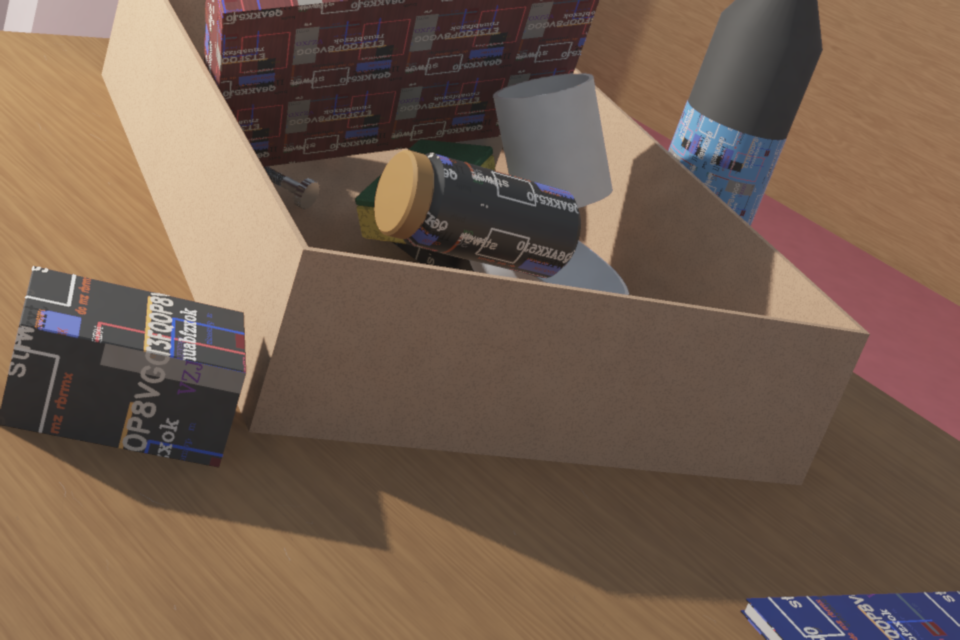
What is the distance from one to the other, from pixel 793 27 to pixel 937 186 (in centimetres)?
276.0

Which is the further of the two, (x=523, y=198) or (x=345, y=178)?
(x=345, y=178)

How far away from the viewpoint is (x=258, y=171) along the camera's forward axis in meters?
1.00

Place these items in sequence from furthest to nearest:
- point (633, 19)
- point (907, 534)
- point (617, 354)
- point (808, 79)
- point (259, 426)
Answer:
point (633, 19), point (808, 79), point (907, 534), point (617, 354), point (259, 426)

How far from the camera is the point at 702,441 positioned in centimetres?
107.6

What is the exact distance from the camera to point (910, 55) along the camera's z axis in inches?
155.29

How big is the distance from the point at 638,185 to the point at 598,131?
7.20 inches

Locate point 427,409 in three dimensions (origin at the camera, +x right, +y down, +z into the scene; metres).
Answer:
(-0.032, 0.054, 0.988)

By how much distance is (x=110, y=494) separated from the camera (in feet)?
2.78

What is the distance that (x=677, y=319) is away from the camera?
3.345 feet

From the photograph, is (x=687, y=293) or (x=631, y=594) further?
(x=687, y=293)

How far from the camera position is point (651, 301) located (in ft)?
3.30

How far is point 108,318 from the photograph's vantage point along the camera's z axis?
2.910ft

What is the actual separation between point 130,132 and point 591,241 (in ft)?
1.32

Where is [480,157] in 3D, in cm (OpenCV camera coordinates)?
(0.0, -12.0, 120.8)

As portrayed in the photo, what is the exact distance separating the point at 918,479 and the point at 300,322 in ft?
1.70

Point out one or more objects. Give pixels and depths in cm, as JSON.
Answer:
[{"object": "mug", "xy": [555, 135], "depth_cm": 116.8}, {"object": "jar", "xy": [477, 214], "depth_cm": 103.1}]

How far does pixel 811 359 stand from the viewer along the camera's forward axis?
1073 millimetres
